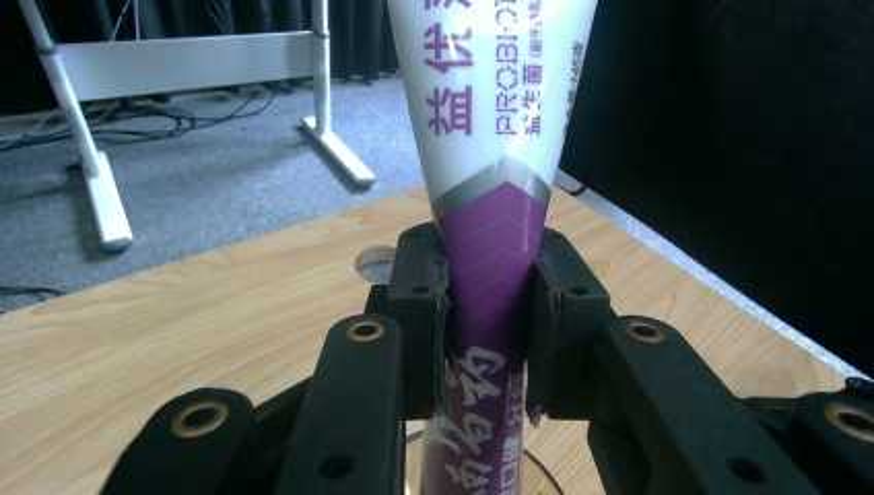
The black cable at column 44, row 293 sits 1.018 m from the camera.
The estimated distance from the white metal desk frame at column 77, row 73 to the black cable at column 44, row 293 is 0.596 m.
